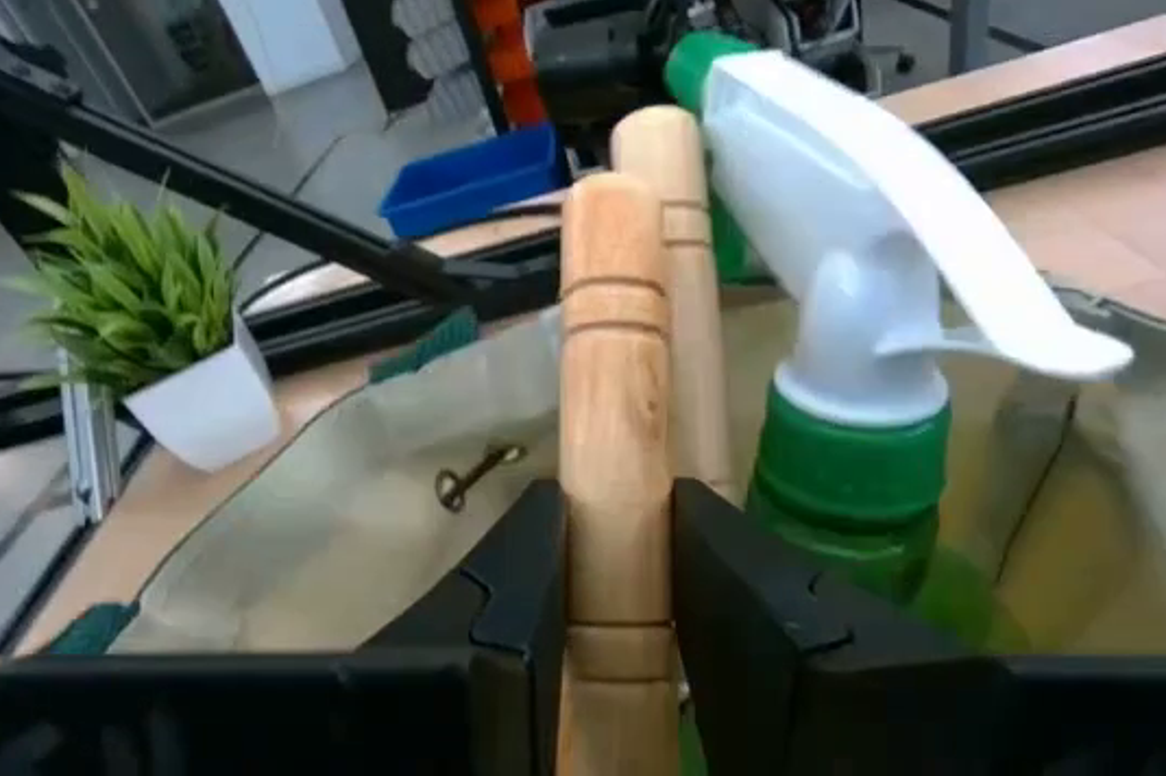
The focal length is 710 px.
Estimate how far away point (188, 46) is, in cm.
467.3
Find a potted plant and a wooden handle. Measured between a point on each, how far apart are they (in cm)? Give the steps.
Potted plant: at (134, 275), depth ≈ 34.9 cm
Wooden handle: at (613, 428), depth ≈ 10.3 cm
Difference in the image plane ≈ 22.3 cm
Depth difference = 34.9 − 10.3 = 24.6 cm
Straight-line distance = √(difference in the image plane² + depth difference²) = √(22.3² + 24.6²) = 33.2 cm
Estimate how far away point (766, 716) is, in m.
0.066
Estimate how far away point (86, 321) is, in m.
0.346
